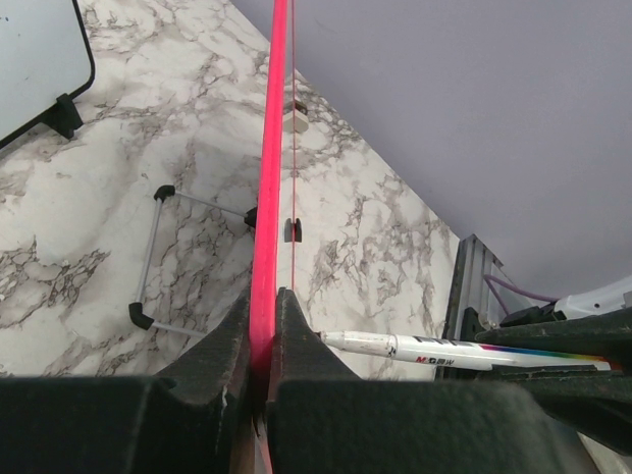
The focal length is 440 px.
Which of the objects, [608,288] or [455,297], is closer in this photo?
[455,297]

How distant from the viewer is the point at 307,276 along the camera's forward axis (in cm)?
51.8

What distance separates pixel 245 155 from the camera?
562 millimetres

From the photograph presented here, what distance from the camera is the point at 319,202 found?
0.616m

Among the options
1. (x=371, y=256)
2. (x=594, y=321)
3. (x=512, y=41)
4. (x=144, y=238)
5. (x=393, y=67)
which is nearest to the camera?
(x=594, y=321)

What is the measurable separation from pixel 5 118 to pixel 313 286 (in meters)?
0.337

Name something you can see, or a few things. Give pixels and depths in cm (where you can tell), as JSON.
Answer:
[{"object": "marker", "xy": [424, 348], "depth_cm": 16.9}, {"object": "wire stand", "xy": [150, 254]}]

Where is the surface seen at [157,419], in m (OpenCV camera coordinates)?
(-0.013, 0.014, 0.034)

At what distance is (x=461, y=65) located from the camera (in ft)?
2.428

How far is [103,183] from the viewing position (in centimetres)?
39.9

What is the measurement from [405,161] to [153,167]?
0.530 meters

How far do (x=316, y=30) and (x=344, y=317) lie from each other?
0.534 metres

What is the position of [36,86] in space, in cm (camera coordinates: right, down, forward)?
(-23.2, -12.5, 35.2)

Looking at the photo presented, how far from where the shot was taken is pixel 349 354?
0.492 metres

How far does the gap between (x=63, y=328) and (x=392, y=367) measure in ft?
1.192

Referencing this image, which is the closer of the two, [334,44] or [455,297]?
[455,297]

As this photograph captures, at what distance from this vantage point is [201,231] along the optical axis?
0.447m

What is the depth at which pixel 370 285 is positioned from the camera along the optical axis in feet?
1.935
